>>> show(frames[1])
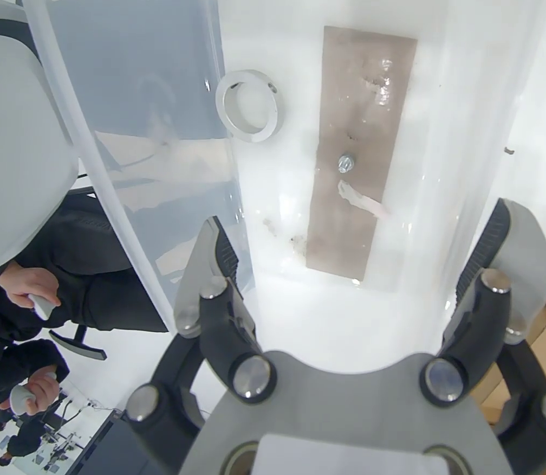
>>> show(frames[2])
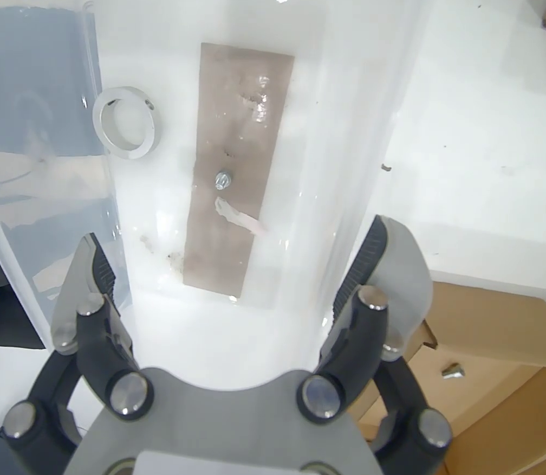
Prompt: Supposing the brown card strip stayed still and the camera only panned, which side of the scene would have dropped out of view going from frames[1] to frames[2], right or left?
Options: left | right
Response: left

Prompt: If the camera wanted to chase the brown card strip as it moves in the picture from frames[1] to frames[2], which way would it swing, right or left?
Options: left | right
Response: left

